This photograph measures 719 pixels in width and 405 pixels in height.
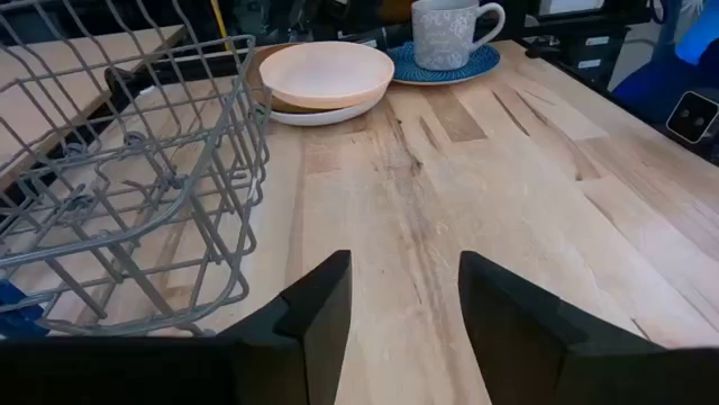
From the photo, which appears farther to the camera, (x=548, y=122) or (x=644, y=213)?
(x=548, y=122)

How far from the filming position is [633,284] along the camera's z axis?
0.855 feet

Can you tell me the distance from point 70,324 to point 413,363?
24.4 centimetres

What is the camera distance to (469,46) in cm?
56.1

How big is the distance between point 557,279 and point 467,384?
109mm

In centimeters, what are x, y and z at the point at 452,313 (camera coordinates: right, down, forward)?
(6.3, 7.6, 25.7)

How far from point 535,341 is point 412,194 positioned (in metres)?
0.299

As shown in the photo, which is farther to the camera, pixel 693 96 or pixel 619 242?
pixel 693 96

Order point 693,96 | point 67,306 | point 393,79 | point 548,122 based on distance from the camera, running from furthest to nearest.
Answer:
point 393,79 → point 548,122 → point 693,96 → point 67,306

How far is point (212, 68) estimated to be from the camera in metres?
0.651

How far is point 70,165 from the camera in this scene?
0.437 meters

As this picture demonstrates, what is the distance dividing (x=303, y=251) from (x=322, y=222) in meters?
0.038

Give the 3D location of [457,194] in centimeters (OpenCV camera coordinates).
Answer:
(9.2, -1.1, 35.3)

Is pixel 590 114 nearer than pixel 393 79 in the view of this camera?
Yes

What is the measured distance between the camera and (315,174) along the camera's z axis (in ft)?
1.301

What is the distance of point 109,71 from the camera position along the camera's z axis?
0.654 metres

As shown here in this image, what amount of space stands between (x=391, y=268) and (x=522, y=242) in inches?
4.40

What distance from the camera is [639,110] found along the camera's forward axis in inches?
16.87

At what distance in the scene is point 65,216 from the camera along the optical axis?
0.373 m

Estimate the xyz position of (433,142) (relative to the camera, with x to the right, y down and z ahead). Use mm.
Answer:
(83, -74, 426)

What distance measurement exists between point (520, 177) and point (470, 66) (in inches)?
10.95

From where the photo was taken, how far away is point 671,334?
23.0 cm

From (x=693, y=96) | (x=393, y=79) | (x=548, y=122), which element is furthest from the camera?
(x=393, y=79)
